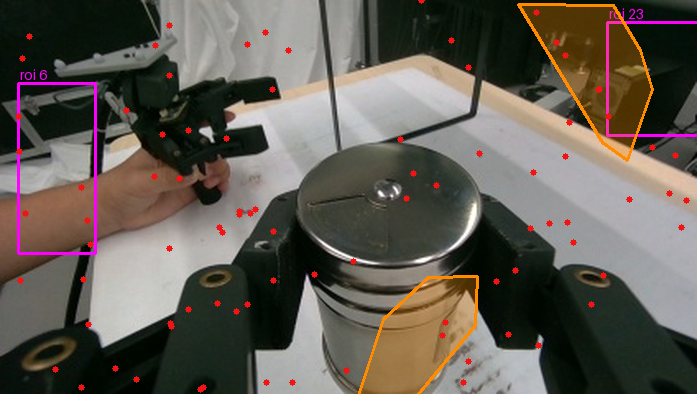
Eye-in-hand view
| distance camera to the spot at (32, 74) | 1.48 metres |
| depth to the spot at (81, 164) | 1.61 metres |
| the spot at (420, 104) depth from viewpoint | 0.53 metres |
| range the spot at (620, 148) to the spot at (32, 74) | 2.00 metres |
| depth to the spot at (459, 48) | 1.89 metres |
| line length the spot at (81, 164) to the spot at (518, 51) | 2.24 metres |
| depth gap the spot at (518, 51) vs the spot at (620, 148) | 1.48 metres |
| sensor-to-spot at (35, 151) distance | 1.65 metres |
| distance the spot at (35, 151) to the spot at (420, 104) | 1.93 metres |
